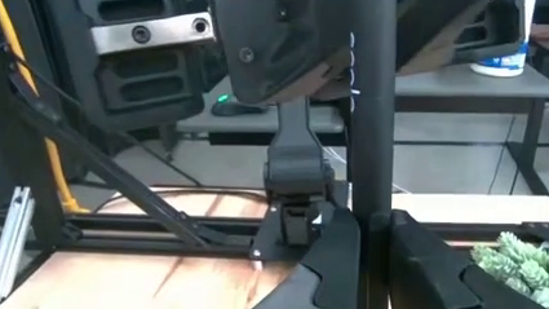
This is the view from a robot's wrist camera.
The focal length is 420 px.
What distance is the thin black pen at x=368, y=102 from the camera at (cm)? 9.2 cm.
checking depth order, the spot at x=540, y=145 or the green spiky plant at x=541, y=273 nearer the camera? The green spiky plant at x=541, y=273.
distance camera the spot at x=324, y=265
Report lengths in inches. 2.8 in.
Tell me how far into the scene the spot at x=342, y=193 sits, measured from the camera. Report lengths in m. 0.672 m.
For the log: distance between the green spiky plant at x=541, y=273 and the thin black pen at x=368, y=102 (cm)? 32.8 cm.
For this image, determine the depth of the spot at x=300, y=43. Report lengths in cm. 15.3 cm.
